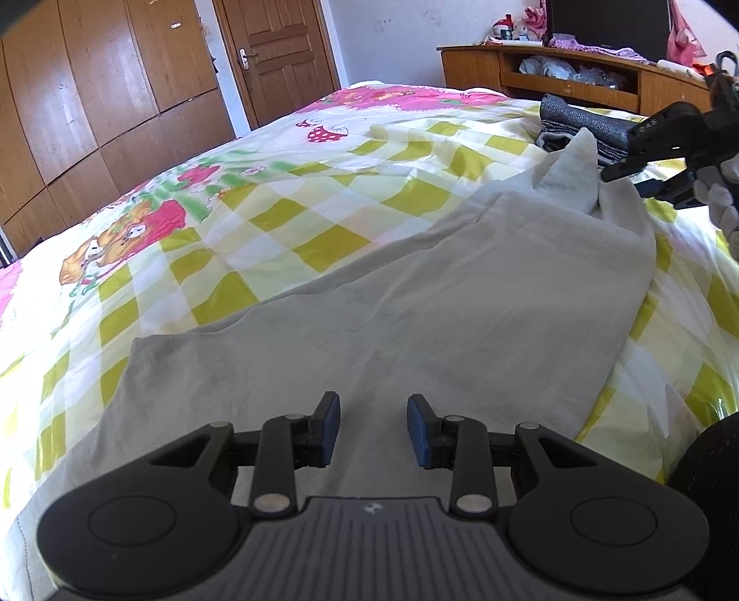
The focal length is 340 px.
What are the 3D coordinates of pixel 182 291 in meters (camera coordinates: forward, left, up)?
(0.307, 0.188, 0.028)

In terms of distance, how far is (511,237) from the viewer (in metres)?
0.263

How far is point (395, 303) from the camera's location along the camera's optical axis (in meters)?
0.225

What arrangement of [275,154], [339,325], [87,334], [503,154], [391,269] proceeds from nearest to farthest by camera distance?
[339,325] → [391,269] → [87,334] → [503,154] → [275,154]

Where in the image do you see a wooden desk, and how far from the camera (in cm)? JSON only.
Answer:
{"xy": [554, 79], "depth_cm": 94.9}

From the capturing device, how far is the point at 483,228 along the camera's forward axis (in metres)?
0.274

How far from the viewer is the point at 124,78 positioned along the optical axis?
124.5cm

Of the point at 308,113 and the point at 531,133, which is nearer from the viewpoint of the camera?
the point at 531,133

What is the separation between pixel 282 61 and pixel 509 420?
311.9cm

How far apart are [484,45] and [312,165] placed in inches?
50.94

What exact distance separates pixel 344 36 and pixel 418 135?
2.873 meters

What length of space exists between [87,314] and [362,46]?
116.47 inches

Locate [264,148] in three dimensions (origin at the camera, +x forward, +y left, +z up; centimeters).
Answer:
(68.4, 24.0, 38.5)

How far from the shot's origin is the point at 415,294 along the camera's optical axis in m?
0.233

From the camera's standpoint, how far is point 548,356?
0.182 metres

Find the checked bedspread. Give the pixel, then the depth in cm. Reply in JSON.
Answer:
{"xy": [287, 204], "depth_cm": 39.2}

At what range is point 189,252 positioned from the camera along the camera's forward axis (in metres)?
0.373

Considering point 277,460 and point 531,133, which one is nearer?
point 277,460

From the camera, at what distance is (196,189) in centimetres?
54.2
